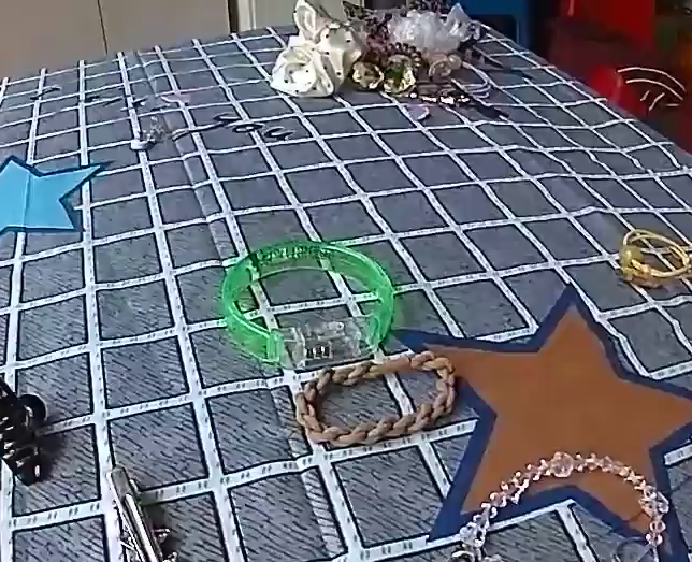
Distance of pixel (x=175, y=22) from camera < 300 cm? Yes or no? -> Yes
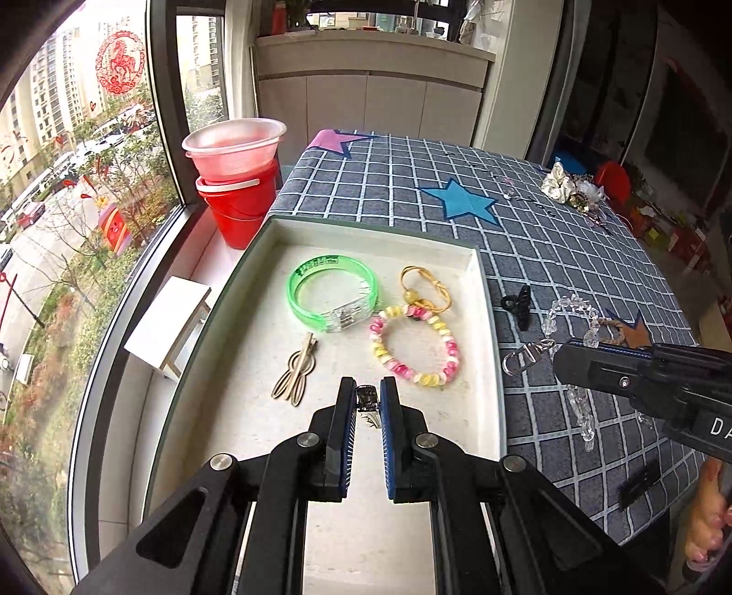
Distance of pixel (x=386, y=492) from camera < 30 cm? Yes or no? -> Yes
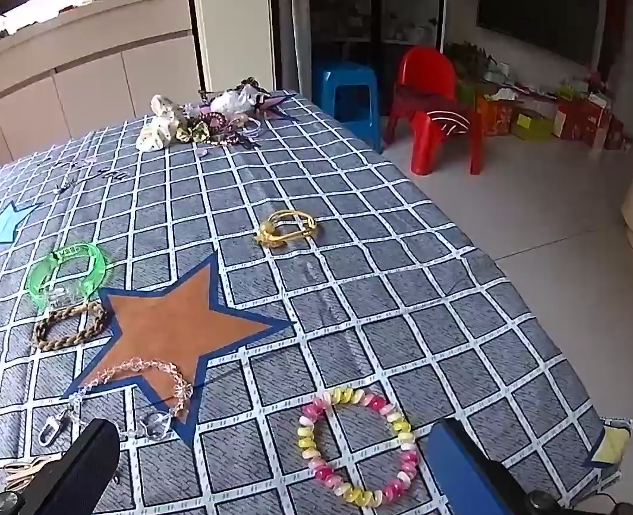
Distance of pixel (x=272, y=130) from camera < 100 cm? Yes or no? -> Yes
